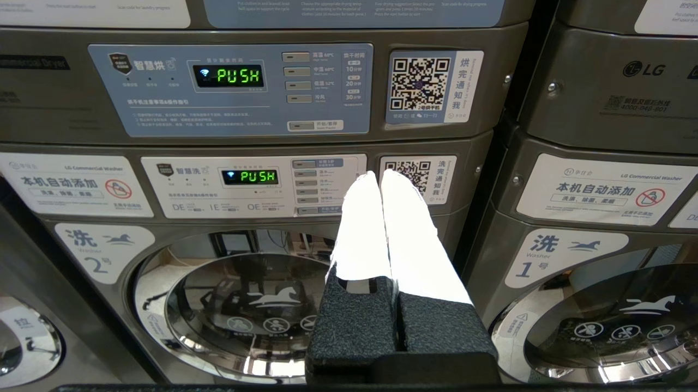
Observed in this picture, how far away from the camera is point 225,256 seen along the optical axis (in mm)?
578

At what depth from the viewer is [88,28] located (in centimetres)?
33.6

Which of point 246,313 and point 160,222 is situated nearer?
point 160,222

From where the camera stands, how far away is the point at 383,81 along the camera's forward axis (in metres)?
0.384

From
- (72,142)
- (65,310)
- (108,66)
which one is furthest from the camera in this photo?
(65,310)

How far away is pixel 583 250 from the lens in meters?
0.559

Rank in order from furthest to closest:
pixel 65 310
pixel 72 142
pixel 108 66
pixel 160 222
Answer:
pixel 65 310
pixel 160 222
pixel 72 142
pixel 108 66

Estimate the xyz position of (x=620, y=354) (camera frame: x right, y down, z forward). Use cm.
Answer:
(60.5, 35.9, 78.9)

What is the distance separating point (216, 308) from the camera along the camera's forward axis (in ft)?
2.237

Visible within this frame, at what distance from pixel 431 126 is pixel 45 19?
1.321 ft

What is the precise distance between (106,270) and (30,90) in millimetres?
323

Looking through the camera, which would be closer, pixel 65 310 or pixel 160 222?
pixel 160 222

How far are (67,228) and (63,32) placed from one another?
0.314 meters

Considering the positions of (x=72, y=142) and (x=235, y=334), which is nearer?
(x=72, y=142)

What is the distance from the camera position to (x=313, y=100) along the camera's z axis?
39.0cm

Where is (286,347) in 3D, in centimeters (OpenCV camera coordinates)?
(-14.2, 33.4, 77.3)

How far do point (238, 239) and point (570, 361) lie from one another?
77.5 cm

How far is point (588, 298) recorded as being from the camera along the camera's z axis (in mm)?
667

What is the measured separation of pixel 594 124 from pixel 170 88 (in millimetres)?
481

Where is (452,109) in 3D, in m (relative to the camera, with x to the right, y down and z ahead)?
(0.119, -0.101, 0.414)

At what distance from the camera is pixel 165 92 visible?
0.376 metres

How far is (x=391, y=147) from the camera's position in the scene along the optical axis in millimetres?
443

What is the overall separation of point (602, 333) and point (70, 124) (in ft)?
3.283
